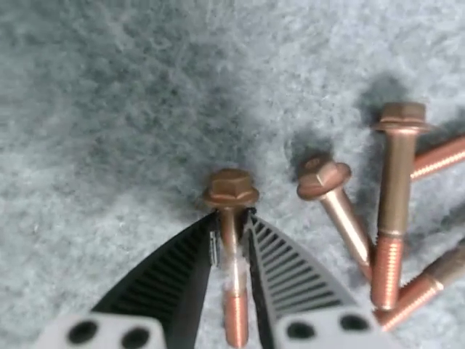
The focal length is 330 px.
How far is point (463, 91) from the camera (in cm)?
11.2
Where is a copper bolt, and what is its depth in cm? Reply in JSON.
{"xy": [402, 119], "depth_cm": 10.7}
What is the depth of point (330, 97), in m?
0.109
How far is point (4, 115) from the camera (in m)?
0.116
